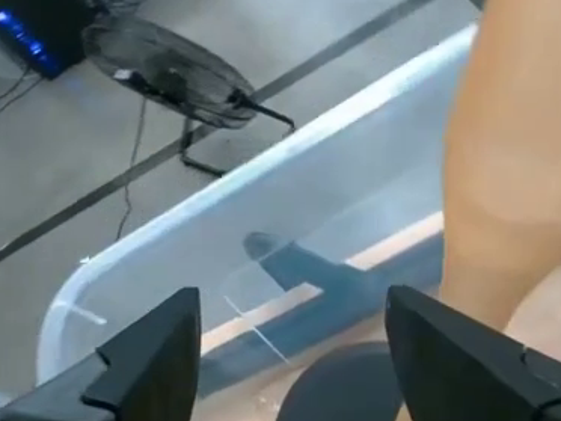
> How far from the surface at column 540, row 305 is the leaning wooden utensil at column 548, row 175 in centimeters? Format: JSON
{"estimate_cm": 14.1}
> What's the distance from my viewpoint to the surface at column 184, row 349 in centimeters? Format: JSON
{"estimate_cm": 8.6}
> Okay, how far behind the surface at column 133, row 396 does the surface at column 540, row 305 sit in centimeters? Format: JSON
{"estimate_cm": 21.0}
> Is the leaning wooden utensil at column 548, row 175 out past 32 centimeters from the camera? Format: JSON
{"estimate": false}
> Could you check if the surface at column 175, row 27 is closer to the camera than 100 centimeters? Format: JSON
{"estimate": false}
